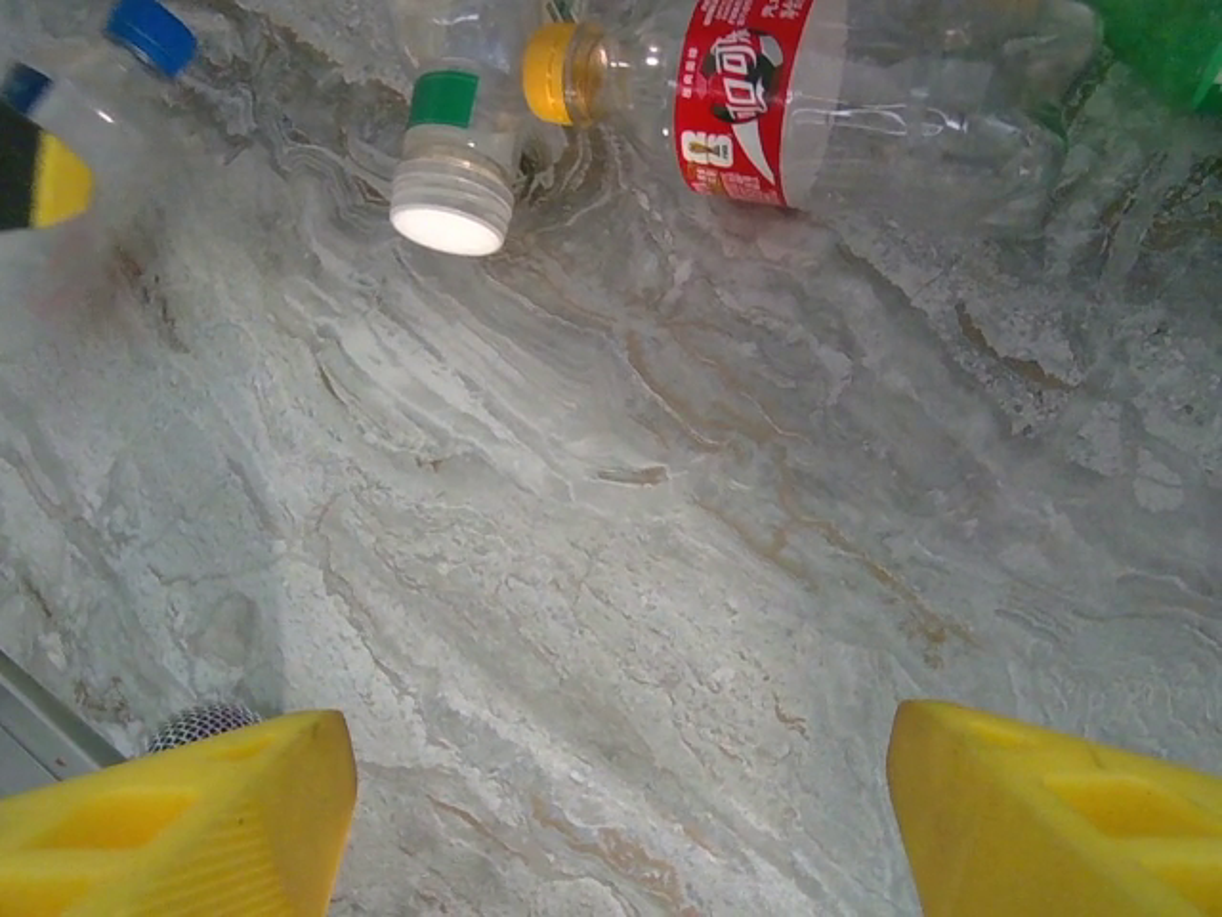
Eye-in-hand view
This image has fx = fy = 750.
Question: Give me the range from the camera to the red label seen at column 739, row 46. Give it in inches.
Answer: 7.5 in

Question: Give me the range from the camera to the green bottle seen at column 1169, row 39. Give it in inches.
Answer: 7.4 in

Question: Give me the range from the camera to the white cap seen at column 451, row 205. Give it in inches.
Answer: 9.4 in

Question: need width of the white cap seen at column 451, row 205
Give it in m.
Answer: 0.039 m

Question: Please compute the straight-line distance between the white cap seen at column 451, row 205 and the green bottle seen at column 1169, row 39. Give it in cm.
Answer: 20.3 cm

